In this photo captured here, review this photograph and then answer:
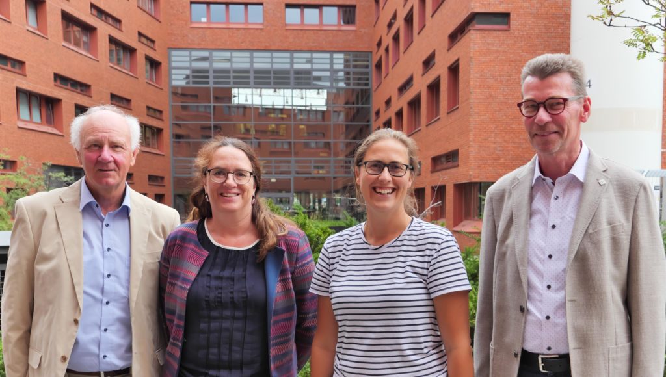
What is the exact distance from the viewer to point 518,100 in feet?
44.2

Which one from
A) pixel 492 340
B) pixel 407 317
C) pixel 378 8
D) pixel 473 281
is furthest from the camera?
pixel 378 8

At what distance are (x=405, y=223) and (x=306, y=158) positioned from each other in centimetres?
2592

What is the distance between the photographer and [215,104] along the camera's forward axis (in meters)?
27.4

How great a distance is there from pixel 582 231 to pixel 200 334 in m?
2.04

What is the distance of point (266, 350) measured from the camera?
2.30 meters

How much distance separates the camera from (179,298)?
227 cm

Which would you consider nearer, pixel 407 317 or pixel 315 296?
pixel 407 317

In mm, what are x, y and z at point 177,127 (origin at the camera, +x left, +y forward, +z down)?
(10850, 28172, -4281)

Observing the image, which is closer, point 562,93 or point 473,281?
point 562,93

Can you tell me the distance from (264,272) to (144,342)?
0.79 meters

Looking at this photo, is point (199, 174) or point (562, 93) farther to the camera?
point (199, 174)

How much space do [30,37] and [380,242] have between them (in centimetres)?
2198

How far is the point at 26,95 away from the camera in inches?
708

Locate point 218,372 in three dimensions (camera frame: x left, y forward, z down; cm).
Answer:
(62, 219, 100)

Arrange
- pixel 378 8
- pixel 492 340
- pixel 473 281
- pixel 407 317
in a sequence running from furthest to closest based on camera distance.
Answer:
pixel 378 8 → pixel 473 281 → pixel 492 340 → pixel 407 317

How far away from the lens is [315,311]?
2621 millimetres

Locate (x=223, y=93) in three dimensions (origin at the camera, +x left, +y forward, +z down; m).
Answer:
(7.43, 27.44, -6.42)

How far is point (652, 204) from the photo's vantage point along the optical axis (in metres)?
1.89

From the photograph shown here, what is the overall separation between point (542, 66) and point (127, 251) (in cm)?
249

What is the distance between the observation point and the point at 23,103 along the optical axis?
58.5 feet

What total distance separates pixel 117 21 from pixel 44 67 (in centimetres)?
673

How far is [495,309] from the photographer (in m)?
2.23
